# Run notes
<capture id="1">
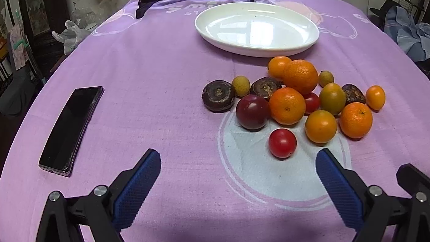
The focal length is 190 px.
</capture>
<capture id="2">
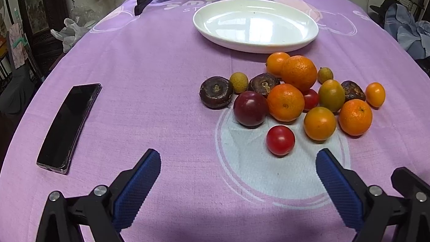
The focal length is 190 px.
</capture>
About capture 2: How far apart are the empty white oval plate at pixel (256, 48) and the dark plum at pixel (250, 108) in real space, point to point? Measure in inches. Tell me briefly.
Looks like 4.7 inches.
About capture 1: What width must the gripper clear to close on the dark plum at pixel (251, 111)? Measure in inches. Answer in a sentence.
It's about 1.5 inches across.
